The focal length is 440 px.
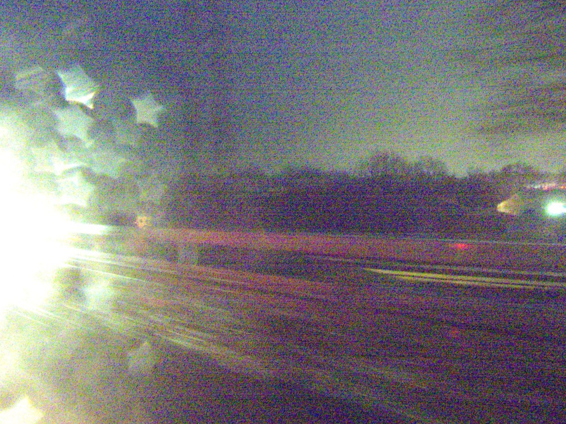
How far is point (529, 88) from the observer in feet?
23.0

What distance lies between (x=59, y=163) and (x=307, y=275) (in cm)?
2440

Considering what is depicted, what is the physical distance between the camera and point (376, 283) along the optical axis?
16405 mm

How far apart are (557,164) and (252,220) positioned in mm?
66584

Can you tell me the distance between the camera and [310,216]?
73.4 meters

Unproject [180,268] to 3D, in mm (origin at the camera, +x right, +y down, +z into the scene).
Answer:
(-3938, 2095, 16534)

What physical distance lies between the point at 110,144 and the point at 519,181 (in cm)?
727

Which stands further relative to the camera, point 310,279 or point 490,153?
point 310,279

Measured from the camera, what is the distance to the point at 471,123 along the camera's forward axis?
9.67 m

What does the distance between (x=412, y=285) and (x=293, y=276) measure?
546 centimetres

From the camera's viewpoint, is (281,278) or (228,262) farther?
(228,262)

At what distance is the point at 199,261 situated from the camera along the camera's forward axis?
57.2 feet

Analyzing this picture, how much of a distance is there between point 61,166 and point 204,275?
2267 centimetres

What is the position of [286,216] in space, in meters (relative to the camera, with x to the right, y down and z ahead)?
(0.59, 0.79, 74.86)

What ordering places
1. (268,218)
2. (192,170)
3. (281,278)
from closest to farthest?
1. (281,278)
2. (192,170)
3. (268,218)

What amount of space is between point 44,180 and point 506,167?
32932 mm

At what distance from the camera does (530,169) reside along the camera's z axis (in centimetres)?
908

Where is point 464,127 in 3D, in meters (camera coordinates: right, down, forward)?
(4.02, -1.82, 9.68)

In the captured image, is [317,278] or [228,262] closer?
[317,278]

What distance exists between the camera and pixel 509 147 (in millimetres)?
7668

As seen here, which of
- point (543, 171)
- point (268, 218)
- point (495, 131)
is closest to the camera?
point (543, 171)

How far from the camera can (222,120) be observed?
1928 centimetres

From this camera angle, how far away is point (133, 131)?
2745 millimetres
